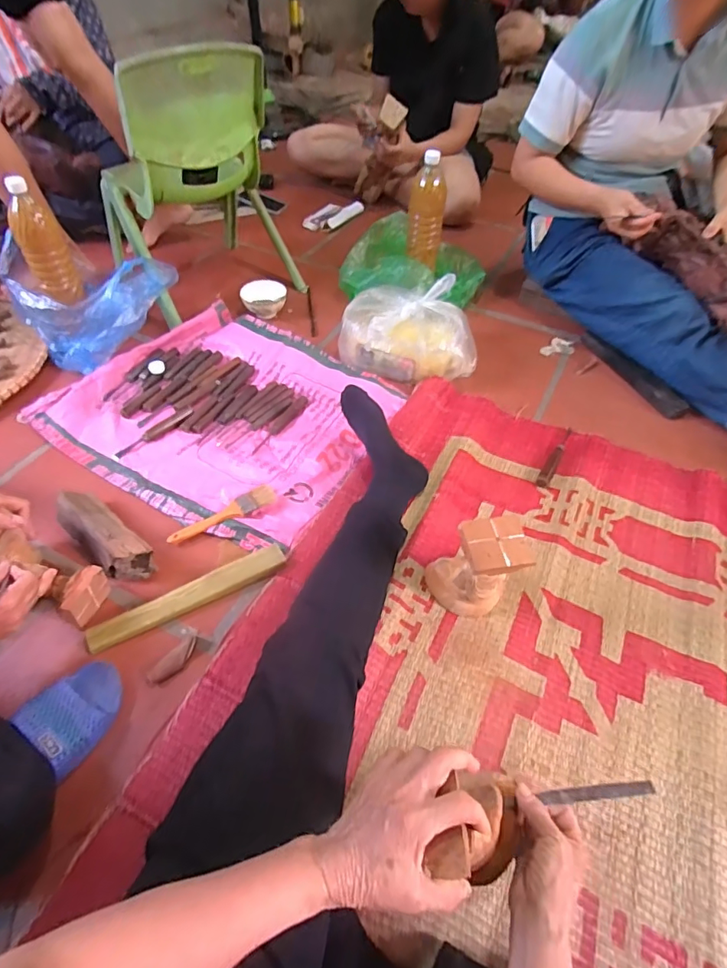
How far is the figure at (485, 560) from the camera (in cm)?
66.3
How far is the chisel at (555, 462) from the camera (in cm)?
90.8
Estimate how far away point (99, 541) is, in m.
0.71
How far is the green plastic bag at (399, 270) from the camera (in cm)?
121.5
